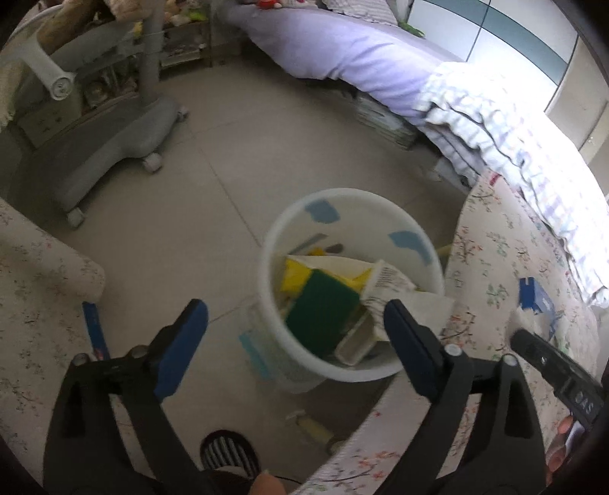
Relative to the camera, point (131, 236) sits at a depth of 504 mm.
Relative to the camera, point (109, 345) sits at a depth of 370 mm.
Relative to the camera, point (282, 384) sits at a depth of 299 mm.
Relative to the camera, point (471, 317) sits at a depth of 176 mm.
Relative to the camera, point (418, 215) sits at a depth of 656 mm.
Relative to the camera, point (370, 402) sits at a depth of 387 mm.
